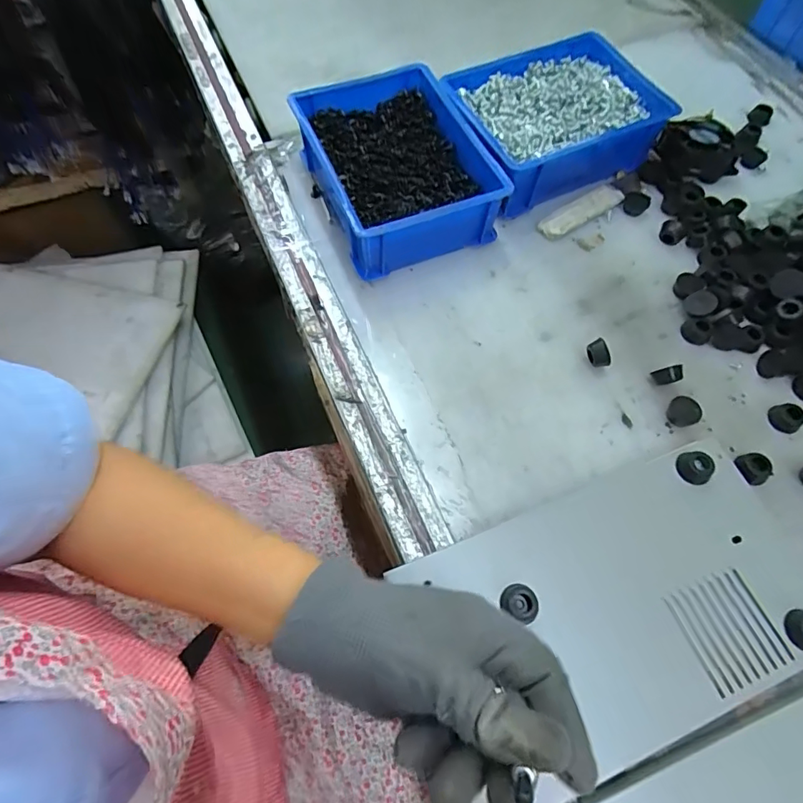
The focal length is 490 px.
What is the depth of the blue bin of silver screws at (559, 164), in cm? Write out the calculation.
Edge pixels: (441, 79), (680, 111)
True span ≈ 24.9 cm
Span in pixels = sqrt((680 - 441)^2 + (111 - 79)^2) = 241 px
Distance = focal length * true span / span in pixels = 490 * 24.9 / 241 = 50.6 cm
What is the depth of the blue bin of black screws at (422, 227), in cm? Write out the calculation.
Edge pixels: (372, 75), (431, 259)
True span ≈ 18.6 cm
Span in pixels = sqrt((431 - 372)^2 + (259 - 75)^2) = 193 px
Distance = focal length * true span / span in pixels = 490 * 18.6 / 193 = 47.2 cm
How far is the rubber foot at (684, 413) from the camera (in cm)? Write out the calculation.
Edge pixels: (665, 412), (702, 412)
True span ≈ 3.0 cm
Span in pixels = 702 - 665 = 37 px
Distance = focal length * true span / span in pixels = 490 * 3.0 / 37 = 39.7 cm
